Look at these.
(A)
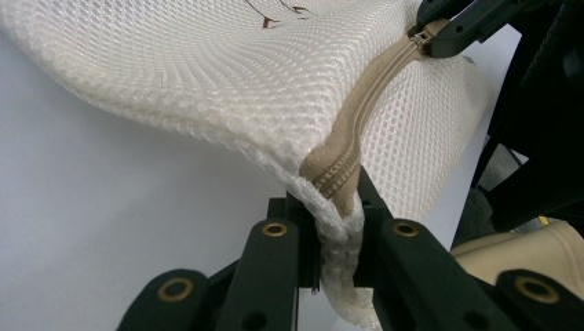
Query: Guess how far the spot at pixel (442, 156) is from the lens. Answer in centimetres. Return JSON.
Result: {"estimate_cm": 16.6}
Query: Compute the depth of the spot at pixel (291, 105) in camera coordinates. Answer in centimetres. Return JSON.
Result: {"estimate_cm": 8.0}
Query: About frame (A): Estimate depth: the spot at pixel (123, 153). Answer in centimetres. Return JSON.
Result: {"estimate_cm": 12.6}
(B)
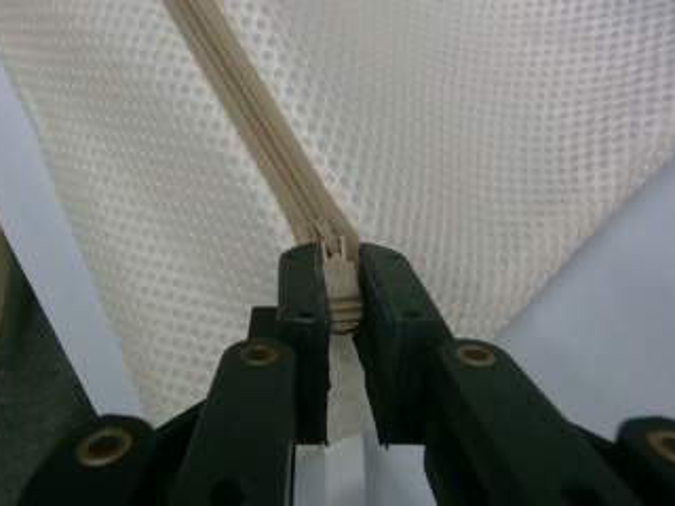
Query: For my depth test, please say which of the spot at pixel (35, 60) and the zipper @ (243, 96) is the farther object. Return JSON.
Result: {"estimate": "spot at pixel (35, 60)"}
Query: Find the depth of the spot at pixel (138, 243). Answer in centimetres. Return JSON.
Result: {"estimate_cm": 12.1}
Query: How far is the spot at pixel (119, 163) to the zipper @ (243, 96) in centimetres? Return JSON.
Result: {"estimate_cm": 4.8}
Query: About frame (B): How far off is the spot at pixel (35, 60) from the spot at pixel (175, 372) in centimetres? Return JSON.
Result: {"estimate_cm": 10.9}
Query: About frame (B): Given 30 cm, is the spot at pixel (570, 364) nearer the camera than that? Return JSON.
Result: {"estimate": true}
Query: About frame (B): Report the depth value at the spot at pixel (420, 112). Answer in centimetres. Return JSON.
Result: {"estimate_cm": 13.4}
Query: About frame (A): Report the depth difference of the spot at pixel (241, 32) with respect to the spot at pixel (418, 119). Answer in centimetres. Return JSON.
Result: {"estimate_cm": 2.6}
